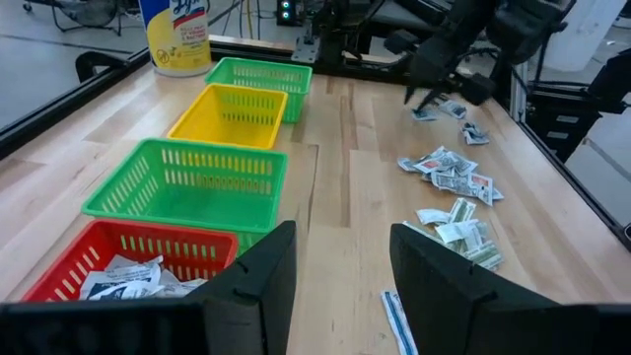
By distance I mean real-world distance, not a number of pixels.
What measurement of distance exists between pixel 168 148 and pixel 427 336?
1.050ft

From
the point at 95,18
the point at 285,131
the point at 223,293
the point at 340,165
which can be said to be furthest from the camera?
the point at 95,18

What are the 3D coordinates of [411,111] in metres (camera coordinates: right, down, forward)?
(0.170, -0.125, 0.580)

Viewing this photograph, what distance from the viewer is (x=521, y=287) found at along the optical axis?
0.06 meters

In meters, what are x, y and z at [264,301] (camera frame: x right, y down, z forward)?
(-0.011, 0.024, 0.063)

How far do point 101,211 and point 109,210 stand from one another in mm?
27

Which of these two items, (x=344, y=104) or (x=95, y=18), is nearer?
(x=344, y=104)

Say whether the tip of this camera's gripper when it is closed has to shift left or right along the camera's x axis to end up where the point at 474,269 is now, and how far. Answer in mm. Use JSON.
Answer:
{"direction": "right", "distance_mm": 25}

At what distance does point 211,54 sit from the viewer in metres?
0.67

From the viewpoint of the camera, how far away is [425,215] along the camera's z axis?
0.36 meters

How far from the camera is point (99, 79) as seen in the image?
1.699ft

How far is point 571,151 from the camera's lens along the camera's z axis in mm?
738

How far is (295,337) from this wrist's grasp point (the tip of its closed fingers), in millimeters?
171

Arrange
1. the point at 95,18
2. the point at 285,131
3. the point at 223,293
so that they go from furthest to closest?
the point at 95,18 > the point at 285,131 > the point at 223,293

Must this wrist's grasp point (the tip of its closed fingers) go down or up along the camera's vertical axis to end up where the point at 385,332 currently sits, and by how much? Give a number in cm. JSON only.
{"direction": "down", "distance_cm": 10.3}

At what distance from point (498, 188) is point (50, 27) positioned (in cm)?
442.6

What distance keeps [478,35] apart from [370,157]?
0.24m

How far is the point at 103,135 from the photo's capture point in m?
0.42

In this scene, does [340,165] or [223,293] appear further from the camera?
[340,165]

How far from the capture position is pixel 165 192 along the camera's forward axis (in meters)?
0.35

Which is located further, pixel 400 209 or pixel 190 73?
pixel 190 73

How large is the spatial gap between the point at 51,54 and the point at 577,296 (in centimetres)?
374.4

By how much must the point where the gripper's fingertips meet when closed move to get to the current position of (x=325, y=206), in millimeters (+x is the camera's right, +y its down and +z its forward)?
(-2, 11, 254)

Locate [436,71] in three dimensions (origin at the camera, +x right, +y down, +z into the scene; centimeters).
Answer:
(16.8, -15.5, 45.3)

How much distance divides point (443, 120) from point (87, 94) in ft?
1.92

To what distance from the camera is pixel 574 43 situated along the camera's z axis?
3.34 m

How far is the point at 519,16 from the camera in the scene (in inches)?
16.06
